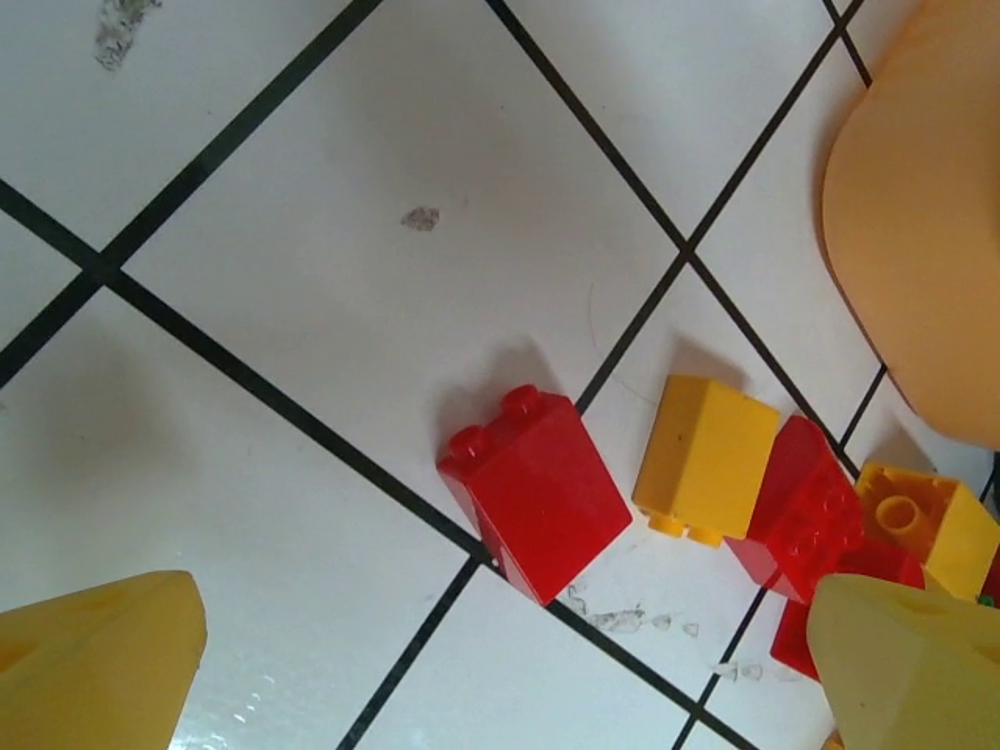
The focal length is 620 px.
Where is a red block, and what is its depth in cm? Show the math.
Pixel: (525, 475)
Edge pixels: (494, 421), (586, 564)
Apparent span = sqrt((586 - 494)^2 + (564 - 421)^2) = 170 px
True span: about 4.0 cm
Distance from the camera = focal length * true span / apparent span = 620 * 4.0 / 170 = 14.6 cm
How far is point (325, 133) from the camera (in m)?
0.13
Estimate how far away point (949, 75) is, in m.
0.16
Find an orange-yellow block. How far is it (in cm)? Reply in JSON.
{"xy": [928, 514], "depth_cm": 19.9}
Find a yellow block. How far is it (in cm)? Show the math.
Pixel: (713, 433)
Edge pixels: (683, 533), (727, 387)
Apparent span = sqrt((727 - 683)^2 + (533 - 387)^2) = 152 px
True span: about 4.1 cm
Distance from the camera = focal length * true span / apparent span = 620 * 4.1 / 152 = 16.7 cm
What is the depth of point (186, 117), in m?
0.11
